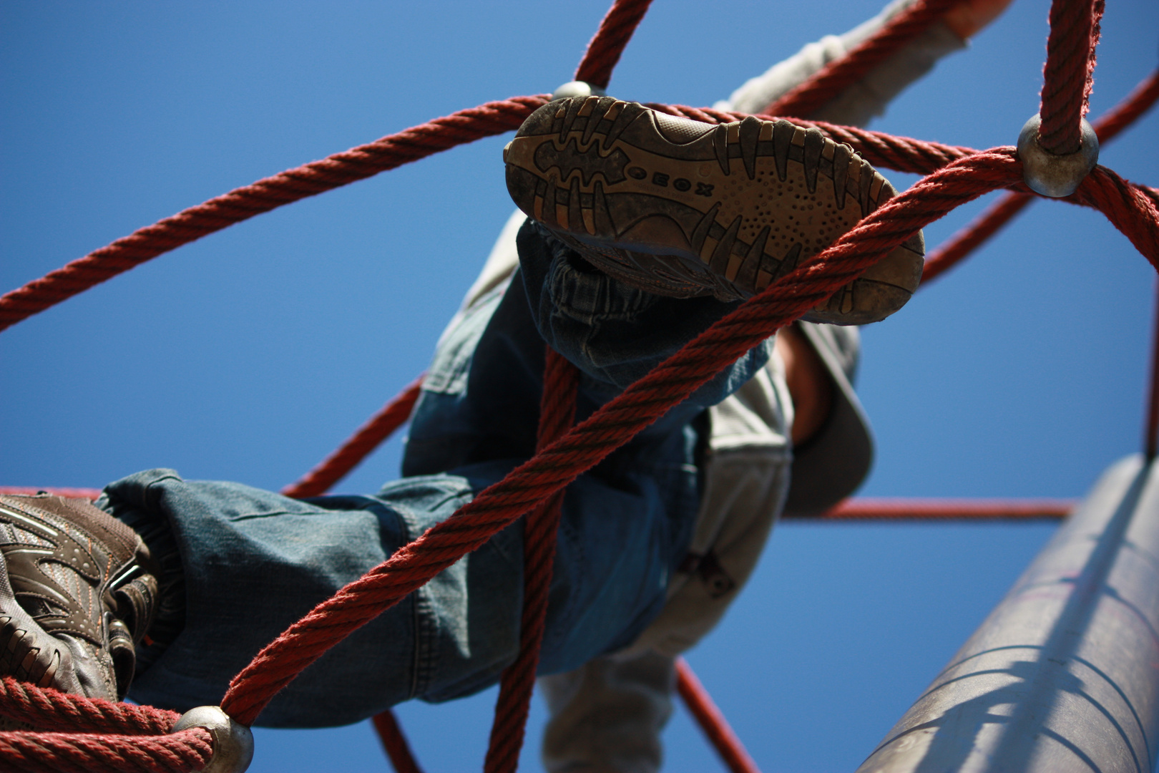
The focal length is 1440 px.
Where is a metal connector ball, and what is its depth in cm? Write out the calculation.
Pixel: (1054, 164)
Edges: (1018, 157), (1095, 164)
Size in pixels = √((1095 - 1018)² + (164 - 157)²) = 77 px
True size ≈ 3.7 cm
Depth = focal length × true size / size in pixels = 1440 × 3.7 / 77 = 69.2 cm
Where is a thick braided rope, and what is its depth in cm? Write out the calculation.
Pixel: (609, 426)
Edges: (222, 705), (1009, 149)
Size in pixels = √((1009 - 222)² + (705 - 149)²) = 964 px
True size ≈ 45.4 cm
Depth = focal length × true size / size in pixels = 1440 × 45.4 / 964 = 67.8 cm
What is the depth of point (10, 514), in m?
0.679
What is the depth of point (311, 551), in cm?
77.0
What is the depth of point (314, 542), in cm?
77.7
